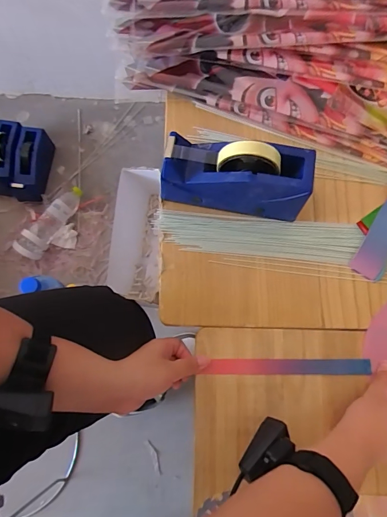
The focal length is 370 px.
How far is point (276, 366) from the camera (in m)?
0.491
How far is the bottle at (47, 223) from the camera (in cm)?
107.5
